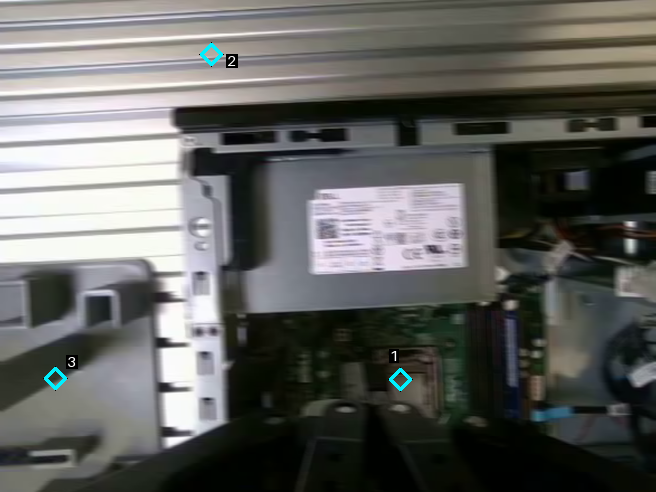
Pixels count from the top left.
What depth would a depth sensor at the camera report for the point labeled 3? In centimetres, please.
About 34.3 centimetres
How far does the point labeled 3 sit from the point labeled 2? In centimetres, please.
About 29.2 centimetres
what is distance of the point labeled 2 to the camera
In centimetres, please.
About 37.2 centimetres
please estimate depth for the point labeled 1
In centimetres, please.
About 36.4 centimetres
